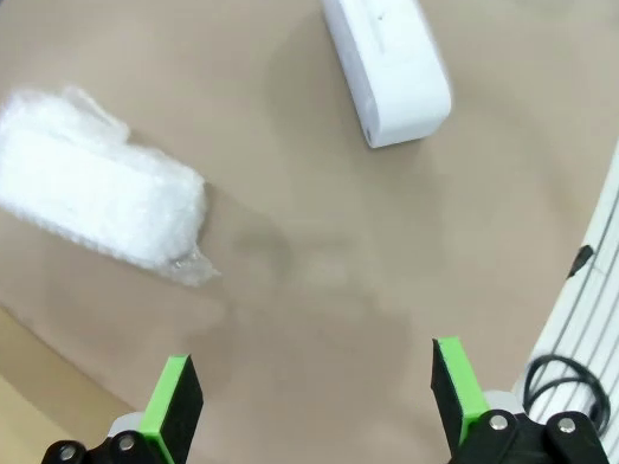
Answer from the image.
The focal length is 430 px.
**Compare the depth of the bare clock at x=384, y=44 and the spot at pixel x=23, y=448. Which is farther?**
The spot at pixel x=23, y=448

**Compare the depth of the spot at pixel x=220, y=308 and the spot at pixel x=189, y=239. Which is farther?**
The spot at pixel x=220, y=308

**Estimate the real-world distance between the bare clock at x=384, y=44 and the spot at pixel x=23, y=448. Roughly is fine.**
~43 cm

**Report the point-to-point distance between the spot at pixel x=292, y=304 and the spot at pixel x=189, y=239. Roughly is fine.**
~9 cm

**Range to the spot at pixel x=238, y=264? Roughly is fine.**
~30 cm

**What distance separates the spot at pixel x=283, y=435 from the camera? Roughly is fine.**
~29 cm

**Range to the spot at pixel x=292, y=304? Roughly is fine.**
~30 cm

